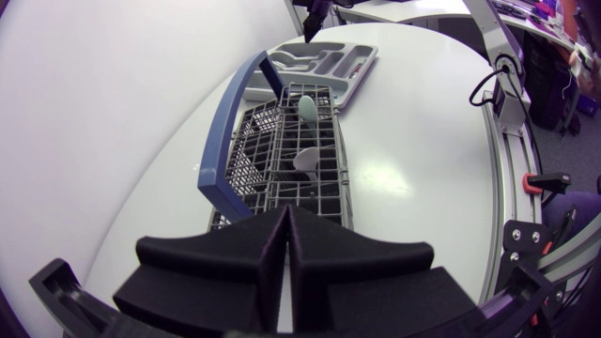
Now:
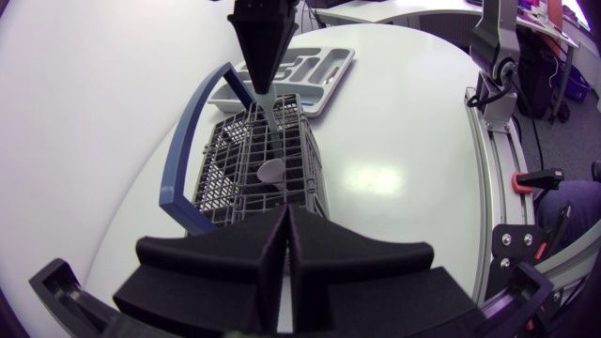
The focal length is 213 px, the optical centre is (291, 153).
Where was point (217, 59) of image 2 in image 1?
[238, 50]
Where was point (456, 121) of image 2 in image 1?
[472, 123]
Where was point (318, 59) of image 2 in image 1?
[342, 54]
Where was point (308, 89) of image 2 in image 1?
[332, 82]
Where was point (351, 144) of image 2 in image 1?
[372, 138]
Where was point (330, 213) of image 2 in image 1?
[352, 207]
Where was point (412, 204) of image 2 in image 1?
[428, 199]
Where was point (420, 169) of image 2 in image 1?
[436, 166]
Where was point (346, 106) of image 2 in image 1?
[367, 102]
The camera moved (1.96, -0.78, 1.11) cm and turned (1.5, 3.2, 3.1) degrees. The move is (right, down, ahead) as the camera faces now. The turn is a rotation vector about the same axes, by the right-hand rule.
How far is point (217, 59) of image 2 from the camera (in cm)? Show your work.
Match in image 1: (238, 50)
Lens distortion: too large to triangulate
Depth: about 87.5 cm
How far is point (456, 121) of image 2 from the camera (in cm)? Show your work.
Match in image 1: (472, 123)
Lens distortion: too large to triangulate
Depth: about 30.3 cm
